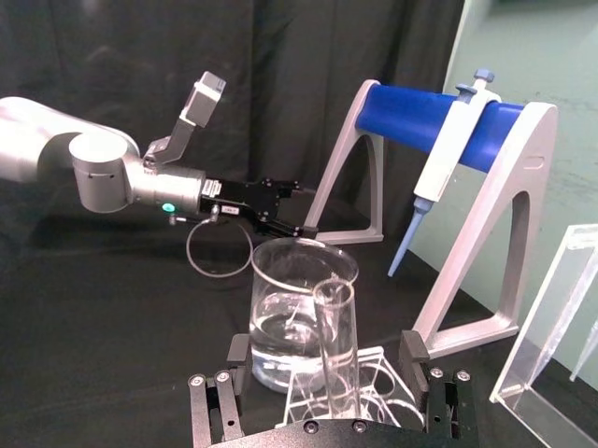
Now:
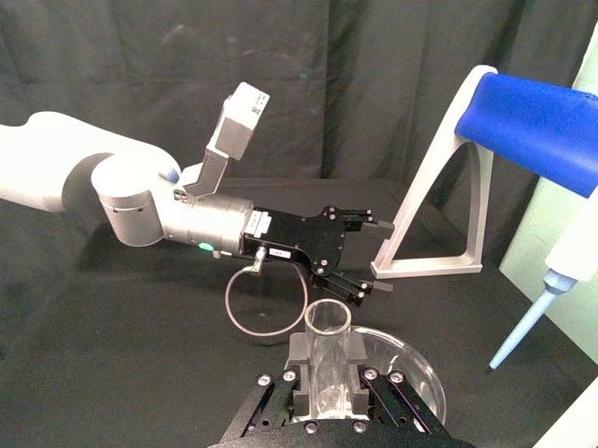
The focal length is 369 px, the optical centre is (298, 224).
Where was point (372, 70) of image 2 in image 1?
[288, 89]
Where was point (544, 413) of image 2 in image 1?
hidden
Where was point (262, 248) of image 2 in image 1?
[216, 206]
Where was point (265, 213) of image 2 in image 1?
[216, 181]
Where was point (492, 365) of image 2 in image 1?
[390, 274]
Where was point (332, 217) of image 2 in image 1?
[268, 184]
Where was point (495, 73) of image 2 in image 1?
[379, 84]
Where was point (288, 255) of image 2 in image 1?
[236, 211]
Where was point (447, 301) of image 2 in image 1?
[358, 259]
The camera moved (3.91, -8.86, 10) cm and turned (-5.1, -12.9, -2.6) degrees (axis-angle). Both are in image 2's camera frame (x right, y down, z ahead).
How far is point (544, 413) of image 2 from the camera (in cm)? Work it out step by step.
Match in image 1: hidden, so can't triangulate
Estimated depth ~ 34.9 cm
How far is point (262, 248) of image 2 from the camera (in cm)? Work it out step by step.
Match in image 1: (216, 206)
Lens distortion: small
Corrected for the turn = (216, 206) rotated by (5.1, 12.9, 2.6) degrees = (302, 172)
Parallax in y = 172 - 248 = -76 px
Pixels from centre = 172 - 224 = -52 px
Depth = (focal length * move down - pixels from centre * move ahead) / parallax = (369 * (-8.86) - (-52) * 10) / (-76) = (-3269.34 - (-520)) / (-76) = -2749.34 / (-76) = 36.2 cm
